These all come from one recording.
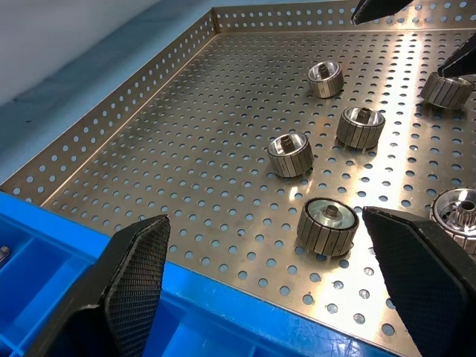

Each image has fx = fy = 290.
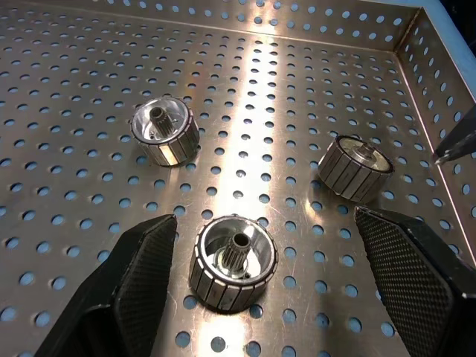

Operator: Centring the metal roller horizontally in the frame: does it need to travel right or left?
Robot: left
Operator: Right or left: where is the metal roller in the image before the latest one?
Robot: right
